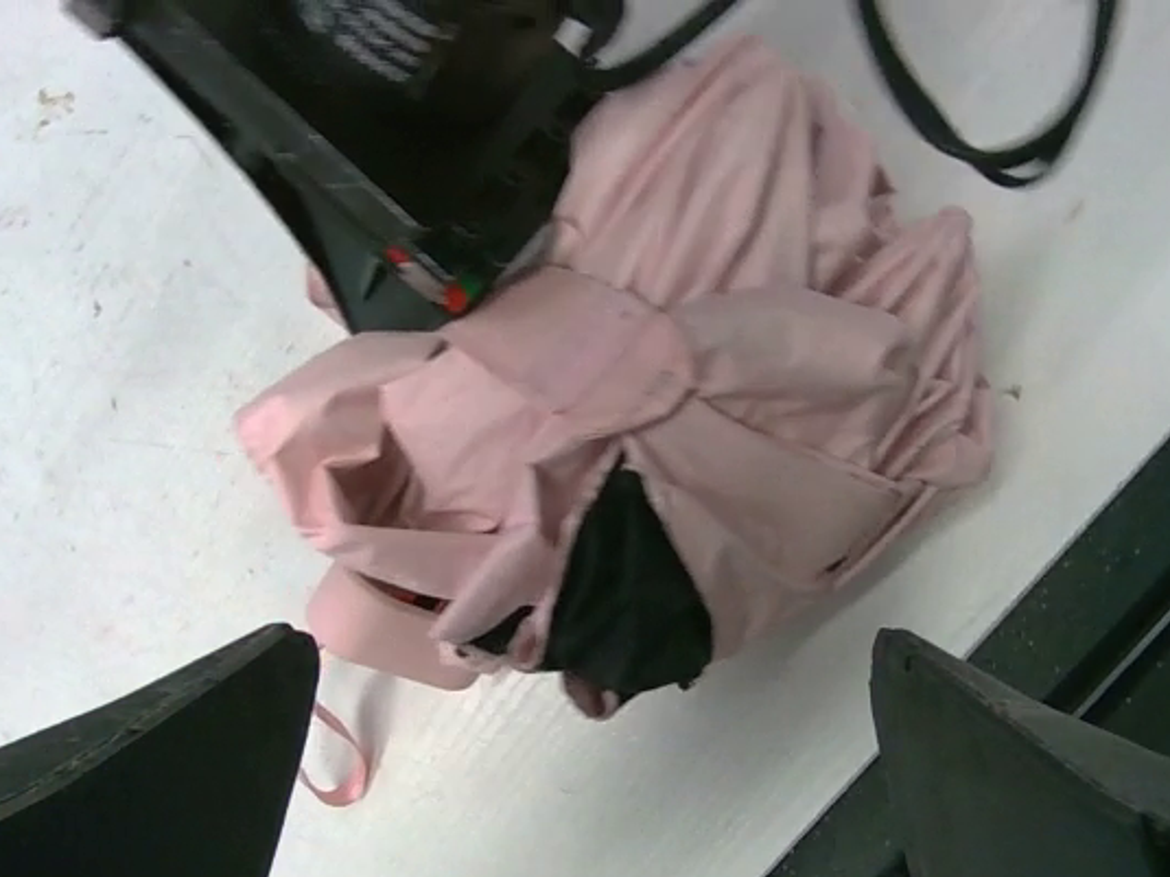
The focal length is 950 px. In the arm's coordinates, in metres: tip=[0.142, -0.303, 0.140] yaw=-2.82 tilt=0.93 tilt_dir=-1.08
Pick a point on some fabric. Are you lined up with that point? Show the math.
Fabric: at (722, 355)
Where the gripper would land if lowered vertically: (630, 629)
Offset right in the image ≈ 0.017 m
Offset up in the image ≈ 0.054 m
Image right, in the arm's axes = (cos(yaw), sin(yaw)) = (cos(-2.82), sin(-2.82)) = (-0.949, -0.316)
Image up, in the arm's axes = (-sin(yaw), cos(yaw)) = (0.316, -0.949)
Move = offset right × image right + offset up × image up = 0.017 × (-0.949, -0.316) + 0.054 × (0.316, -0.949) = (0.001, -0.057) m
Goal = tip + move = (0.142, -0.303) + (0.001, -0.057) = (0.143, -0.360) m
Length of the move = √(0.001² + (-0.057)²) = 0.057 m
Lined up (within 0.02 m)? 0.057 ≥ 0.02, so no
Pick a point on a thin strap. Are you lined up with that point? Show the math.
Thin strap: at (1013, 165)
Where the gripper would land if lowered vertically: (630, 629)
Offset right in the image ≈ 0.086 m
Offset up in the image ≈ 0.121 m
Image right, in the arm's axes = (cos(yaw), sin(yaw)) = (cos(-2.82), sin(-2.82)) = (-0.949, -0.316)
Image up, in the arm's axes = (-sin(yaw), cos(yaw)) = (0.316, -0.949)
Move = offset right × image right + offset up × image up = 0.086 × (-0.949, -0.316) + 0.121 × (0.316, -0.949) = (-0.043, -0.142) m
Goal = tip + move = (0.142, -0.303) + (-0.043, -0.142) = (0.099, -0.445) m
Length of the move = √((-0.043)² + (-0.142)²) = 0.148 m
Lined up (within 0.02 m)? 0.148 ≥ 0.02, so no
